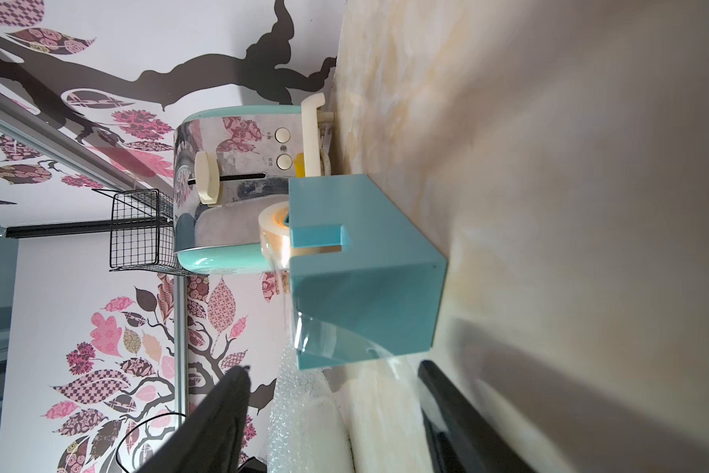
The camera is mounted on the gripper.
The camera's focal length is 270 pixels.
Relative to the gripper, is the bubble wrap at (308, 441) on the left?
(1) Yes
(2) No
1
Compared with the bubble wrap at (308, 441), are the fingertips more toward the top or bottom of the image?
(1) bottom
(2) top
2
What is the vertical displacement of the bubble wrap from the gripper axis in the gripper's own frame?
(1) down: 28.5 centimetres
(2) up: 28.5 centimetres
1
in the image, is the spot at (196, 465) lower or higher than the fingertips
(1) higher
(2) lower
2
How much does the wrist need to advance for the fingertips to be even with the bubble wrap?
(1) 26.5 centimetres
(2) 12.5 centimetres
2
